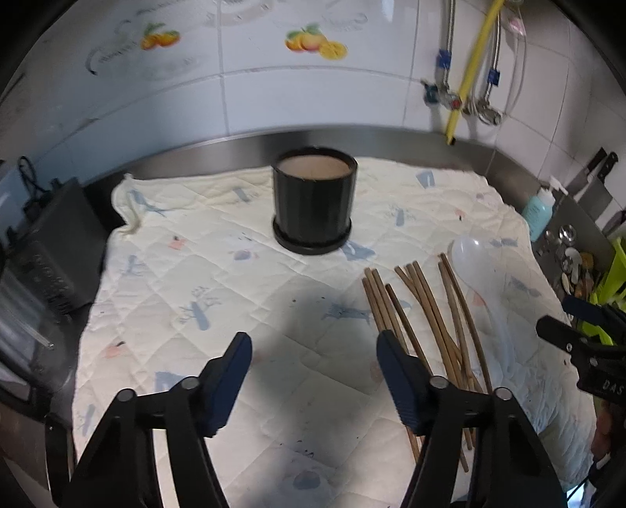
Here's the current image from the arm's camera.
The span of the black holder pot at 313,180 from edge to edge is 0.095 metres.
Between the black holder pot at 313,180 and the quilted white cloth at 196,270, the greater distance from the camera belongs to the quilted white cloth.
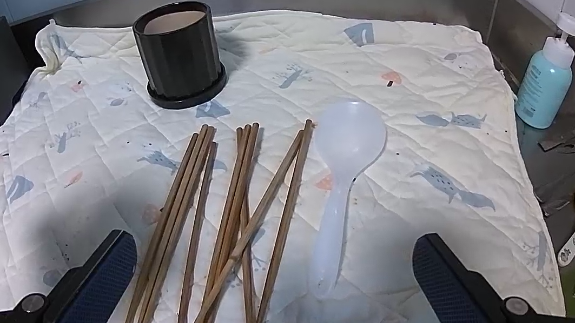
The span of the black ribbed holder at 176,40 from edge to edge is 0.097 metres.
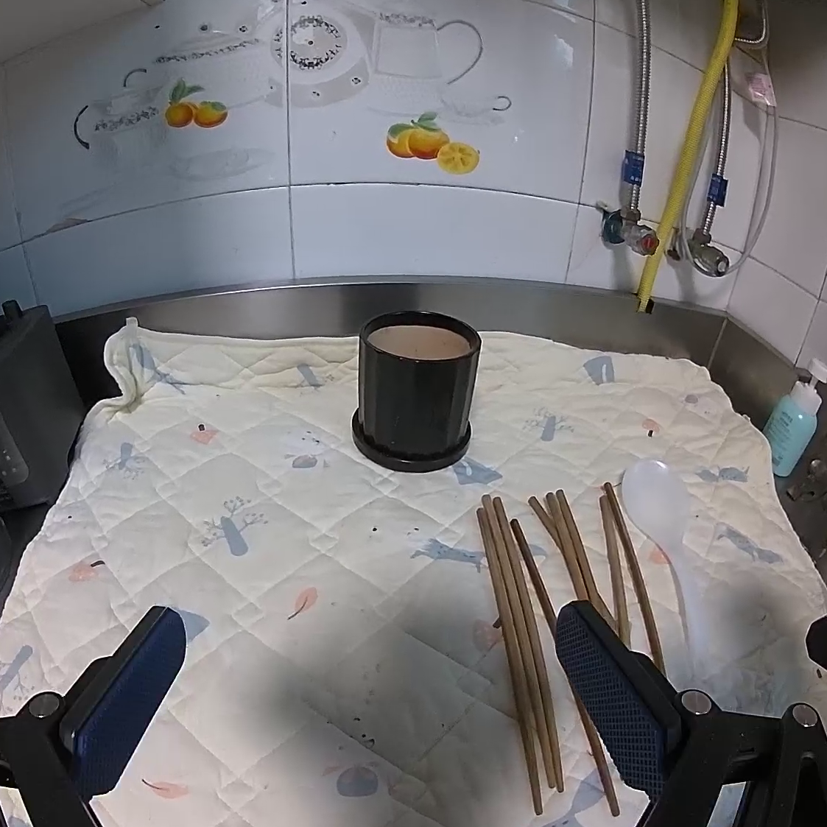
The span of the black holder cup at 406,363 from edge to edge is 0.096 metres.
